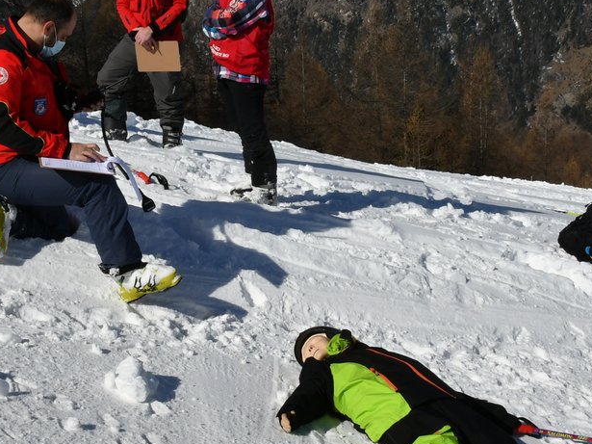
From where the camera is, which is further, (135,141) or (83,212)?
(135,141)

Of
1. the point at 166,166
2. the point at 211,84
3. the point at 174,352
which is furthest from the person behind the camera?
the point at 211,84

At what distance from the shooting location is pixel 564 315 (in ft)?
20.6

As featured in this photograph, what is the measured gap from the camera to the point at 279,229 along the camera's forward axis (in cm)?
633

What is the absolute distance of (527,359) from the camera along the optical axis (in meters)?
5.67

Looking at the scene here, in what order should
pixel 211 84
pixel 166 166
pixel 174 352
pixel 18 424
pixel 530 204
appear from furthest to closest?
pixel 211 84 → pixel 530 204 → pixel 166 166 → pixel 174 352 → pixel 18 424

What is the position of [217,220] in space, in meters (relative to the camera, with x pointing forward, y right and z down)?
(6.10, -0.50, -0.01)

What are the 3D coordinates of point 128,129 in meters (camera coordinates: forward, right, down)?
(9.40, -1.65, -0.90)

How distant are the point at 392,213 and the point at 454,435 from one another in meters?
3.54

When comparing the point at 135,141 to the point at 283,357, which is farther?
the point at 135,141

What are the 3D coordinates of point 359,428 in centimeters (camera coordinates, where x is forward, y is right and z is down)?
(432, 27, 91)

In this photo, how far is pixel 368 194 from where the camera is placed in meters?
8.14

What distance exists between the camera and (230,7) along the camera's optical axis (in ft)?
21.9

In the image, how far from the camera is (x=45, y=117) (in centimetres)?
516

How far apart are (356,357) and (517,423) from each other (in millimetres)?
783

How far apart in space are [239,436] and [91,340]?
92 cm

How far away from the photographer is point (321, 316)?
218 inches

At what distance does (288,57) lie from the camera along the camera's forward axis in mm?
51176

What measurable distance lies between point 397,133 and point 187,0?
115ft

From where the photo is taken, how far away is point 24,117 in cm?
499

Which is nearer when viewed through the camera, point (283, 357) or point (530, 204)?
point (283, 357)

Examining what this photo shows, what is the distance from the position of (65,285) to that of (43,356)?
77cm

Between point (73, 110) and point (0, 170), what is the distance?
0.65m
